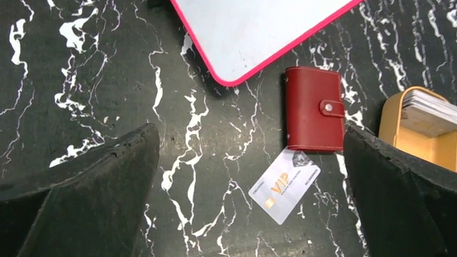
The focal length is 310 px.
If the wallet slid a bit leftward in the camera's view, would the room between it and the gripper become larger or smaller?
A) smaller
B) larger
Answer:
A) smaller
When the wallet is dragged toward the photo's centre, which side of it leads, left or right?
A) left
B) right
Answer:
A) left
